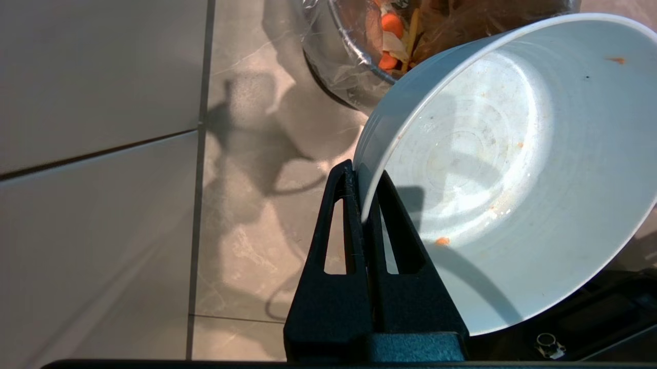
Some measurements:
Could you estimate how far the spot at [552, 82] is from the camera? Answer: 15.5 cm.
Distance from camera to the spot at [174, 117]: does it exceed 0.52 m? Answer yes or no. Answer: No.
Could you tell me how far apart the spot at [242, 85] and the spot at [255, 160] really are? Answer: 12.2 cm.
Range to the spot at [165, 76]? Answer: 31.9 cm.
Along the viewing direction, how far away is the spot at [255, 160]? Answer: 56.6 cm.
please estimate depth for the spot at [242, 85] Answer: 53.7 cm.
